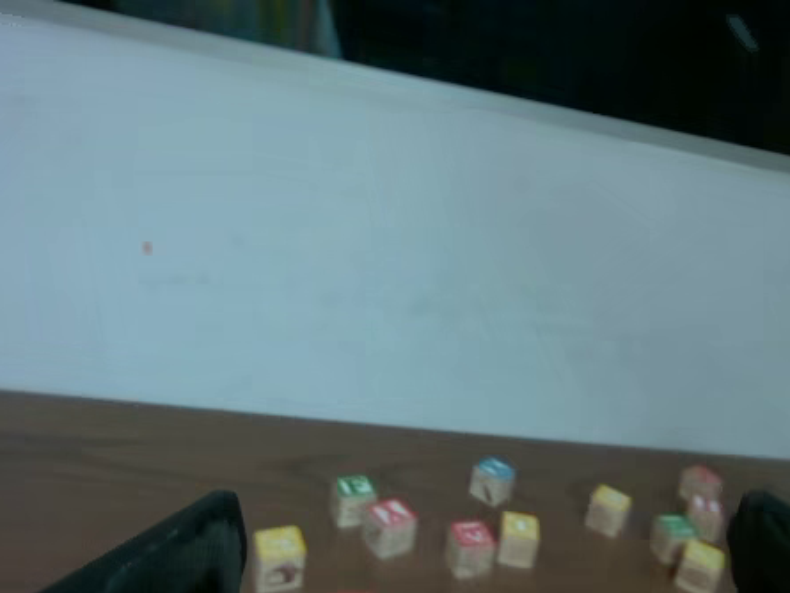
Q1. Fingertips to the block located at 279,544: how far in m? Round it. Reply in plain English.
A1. roughly 0.36 metres

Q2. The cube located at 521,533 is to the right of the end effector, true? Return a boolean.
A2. True

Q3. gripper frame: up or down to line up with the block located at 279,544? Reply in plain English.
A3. You'd move down.

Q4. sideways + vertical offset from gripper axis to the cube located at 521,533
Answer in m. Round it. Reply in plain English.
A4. Move 0.03 metres to the right and 0.29 metres down.

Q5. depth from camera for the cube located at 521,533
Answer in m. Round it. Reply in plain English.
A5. I'd estimate 0.47 metres.

